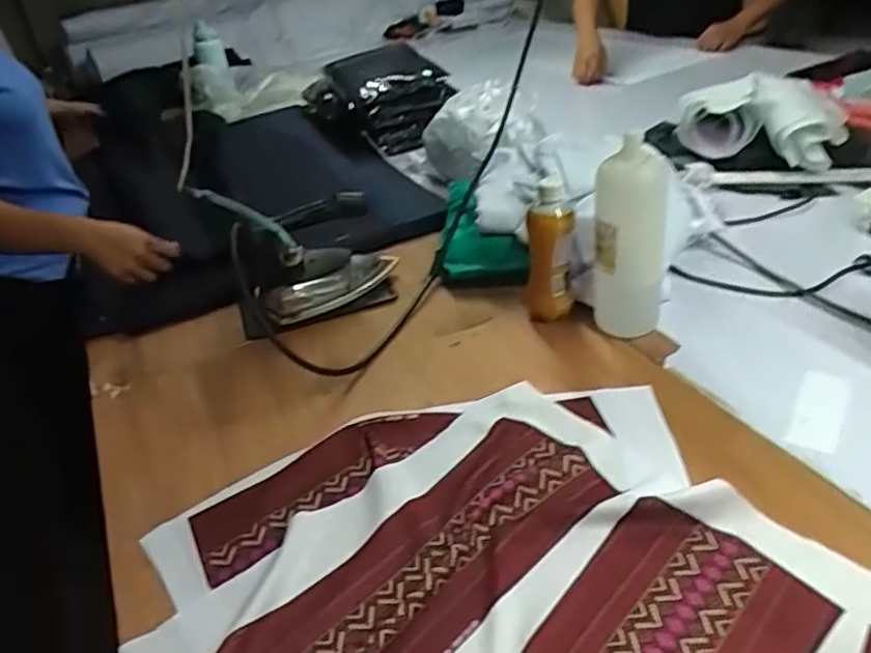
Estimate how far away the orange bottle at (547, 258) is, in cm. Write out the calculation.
Edges: (548, 175), (548, 322)
Physical size: about 18.5 cm
Size in pixels = 322 - 175 = 147 px
Focal length: about 660 px
Depth = focal length * physical size / size in pixels = 660 * 18.5 / 147 = 83.1 cm
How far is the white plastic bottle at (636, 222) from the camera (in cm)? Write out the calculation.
Edges: (635, 131), (623, 339)
Physical size: about 25.2 cm
Size in pixels = sqrt((635 - 623)^2 + (339 - 131)^2) = 208 px
Depth = focal length * physical size / size in pixels = 660 * 25.2 / 208 = 80.0 cm
